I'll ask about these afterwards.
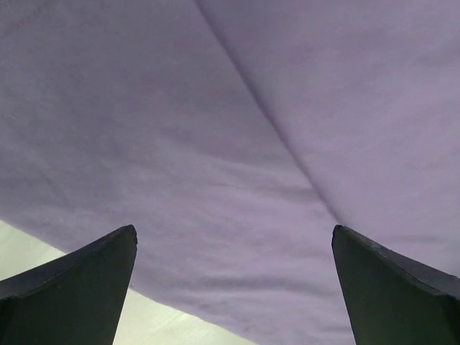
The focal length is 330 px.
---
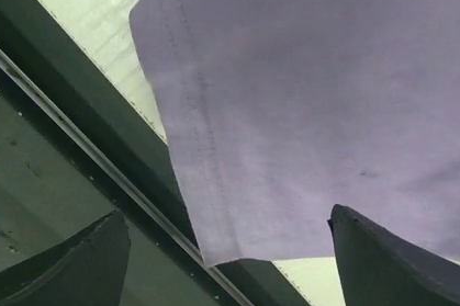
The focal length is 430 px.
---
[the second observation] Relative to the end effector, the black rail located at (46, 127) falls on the left.
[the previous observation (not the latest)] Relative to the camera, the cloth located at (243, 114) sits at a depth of 17 centimetres.
